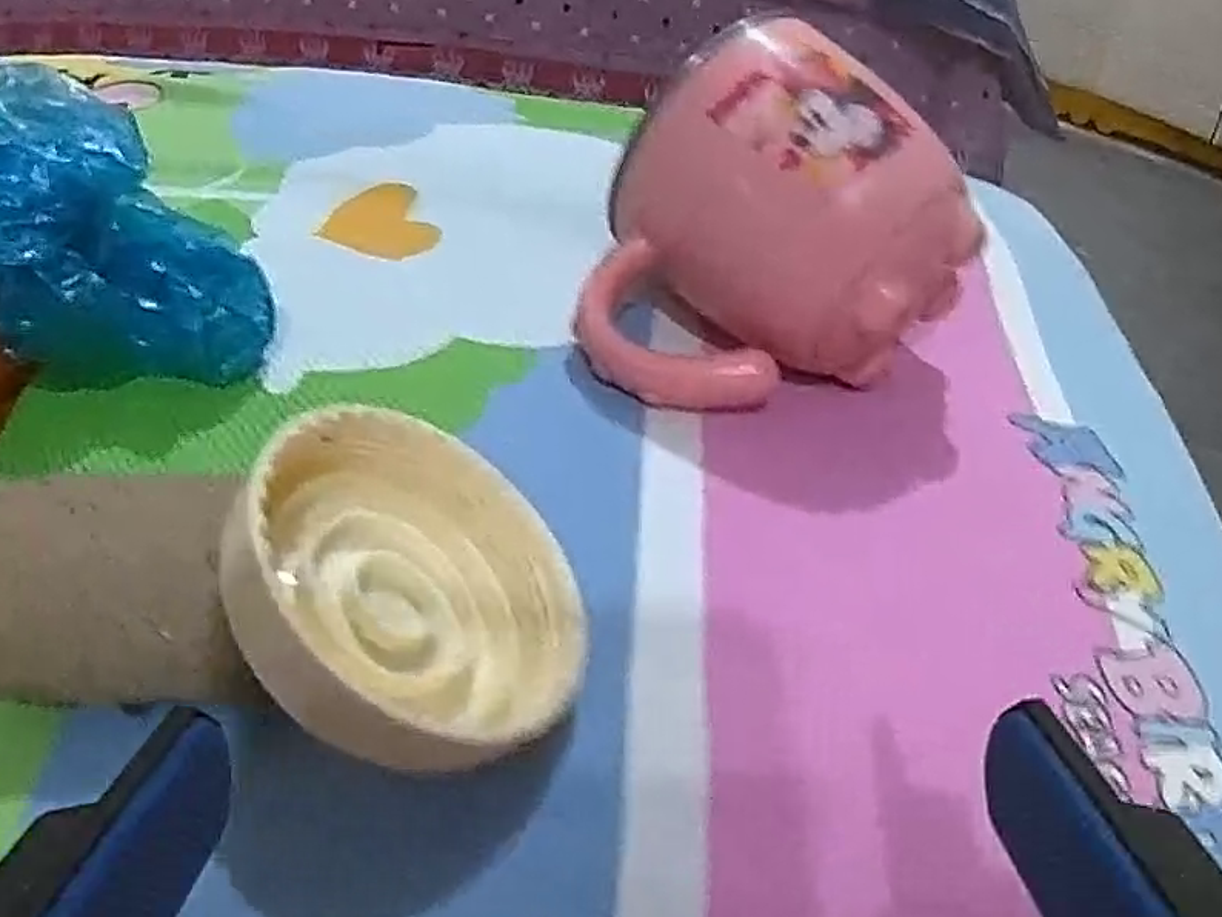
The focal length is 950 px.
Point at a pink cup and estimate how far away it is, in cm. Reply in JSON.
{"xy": [782, 191], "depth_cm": 20.1}
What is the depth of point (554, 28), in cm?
90.4
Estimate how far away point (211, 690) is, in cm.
13.6
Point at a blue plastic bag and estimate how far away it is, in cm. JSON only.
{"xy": [39, 226], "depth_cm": 16.7}
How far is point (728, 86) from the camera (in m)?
0.204
